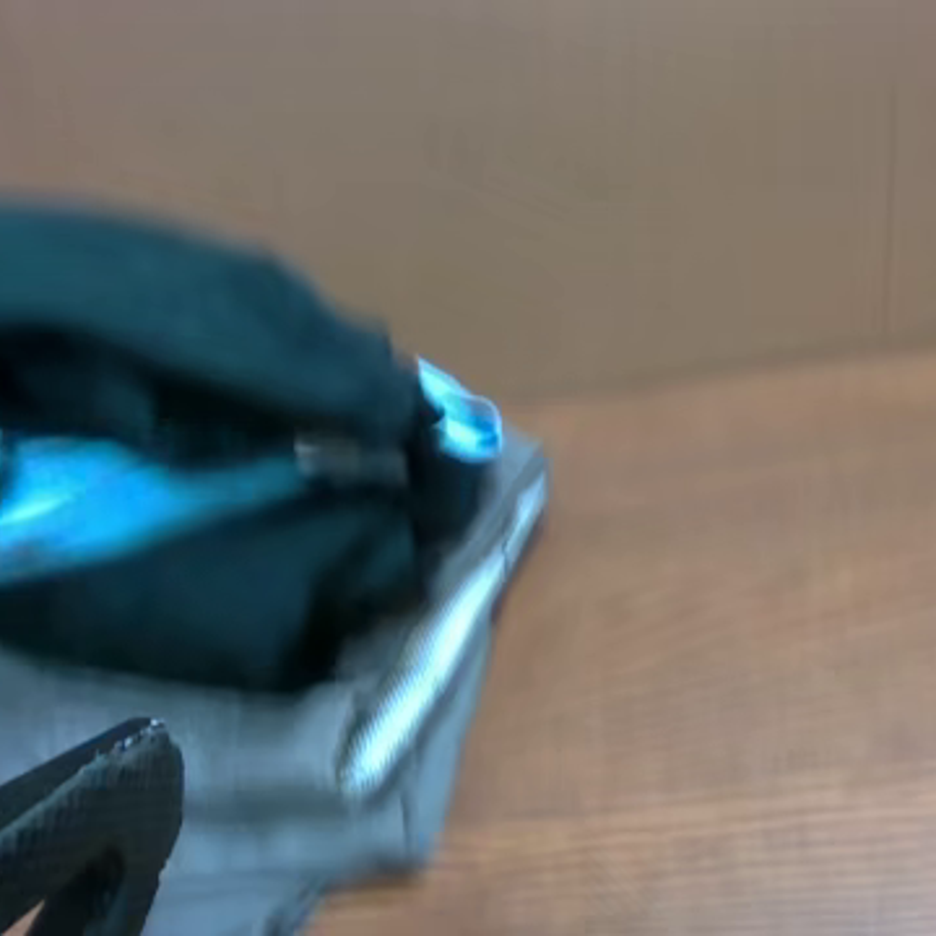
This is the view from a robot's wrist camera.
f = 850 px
From the end effector fingertips to the light blue garment at 92,503 it is 23.3 centimetres.
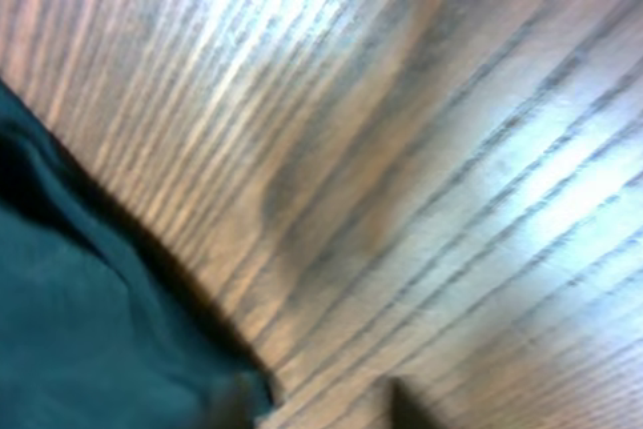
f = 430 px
From the end effector fingertips to the dark fabric at 63,367 it is 10.7 centimetres.
